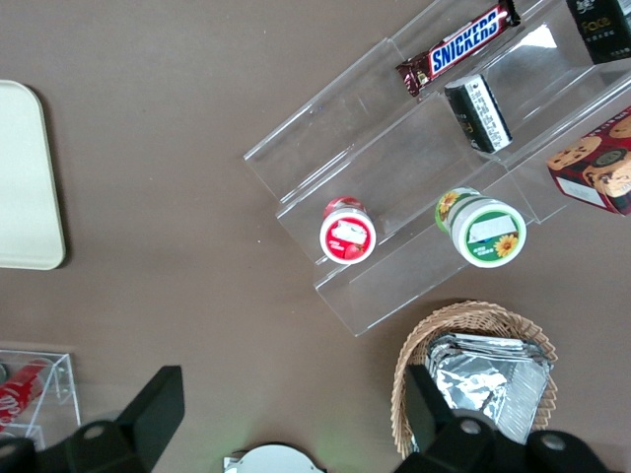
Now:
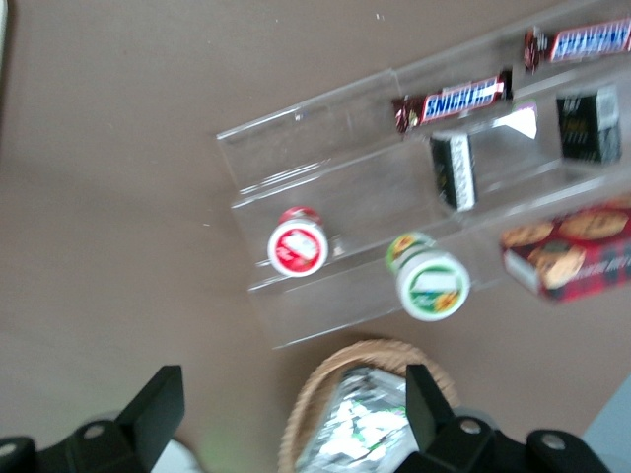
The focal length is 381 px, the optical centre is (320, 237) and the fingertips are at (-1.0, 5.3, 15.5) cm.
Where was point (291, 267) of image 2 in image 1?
[347, 256]
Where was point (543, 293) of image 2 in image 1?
[610, 203]
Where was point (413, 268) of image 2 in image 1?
[463, 221]
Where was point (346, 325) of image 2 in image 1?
[417, 296]
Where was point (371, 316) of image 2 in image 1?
[439, 281]
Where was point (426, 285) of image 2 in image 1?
[481, 233]
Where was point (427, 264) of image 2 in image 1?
[476, 213]
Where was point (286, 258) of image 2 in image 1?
[340, 249]
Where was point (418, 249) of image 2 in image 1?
[464, 202]
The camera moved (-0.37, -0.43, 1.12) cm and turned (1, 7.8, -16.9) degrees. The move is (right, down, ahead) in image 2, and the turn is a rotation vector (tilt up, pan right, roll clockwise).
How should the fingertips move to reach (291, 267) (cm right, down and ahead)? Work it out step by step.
In image 1: (347, 256)
Lens distortion: small
Without the rotation = (347, 256) rotated by (-1, -7.8, 16.9) degrees = (288, 262)
Parallax in y = 262 − 267 = -5 px, too small to triangulate
Depth ≈ 36.9 cm
Right of the camera = (x − centre x) × depth / focal length = (291 − 320) × 36.9 / 381 = -2.8 cm
Down from the camera = (y − centre y) × depth / focal length = (267 − 237) × 36.9 / 381 = 2.9 cm
Offset = (right, down, depth) − fingertips = (-2.8, 2.9, 36.9) − (-1.0, 5.3, 15.5) = (-1.8, -2.4, 21.4) cm
Between the fingers? no
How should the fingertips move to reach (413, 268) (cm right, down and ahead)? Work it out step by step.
In image 1: (463, 221)
Lens distortion: small
Without the rotation = (463, 221) rotated by (-1, -7.8, 16.9) degrees = (405, 261)
Parallax in x = 405 − 413 = -8 px, too small to triangulate
Depth ≈ 30.9 cm
Right of the camera = (x − centre x) × depth / focal length = (413 − 320) × 30.9 / 381 = 7.5 cm
Down from the camera = (y − centre y) × depth / focal length = (268 − 237) × 30.9 / 381 = 2.5 cm
Offset = (right, down, depth) − fingertips = (7.5, 2.5, 30.9) − (-1.0, 5.3, 15.5) = (8.5, -2.8, 15.4) cm
Between the fingers? no
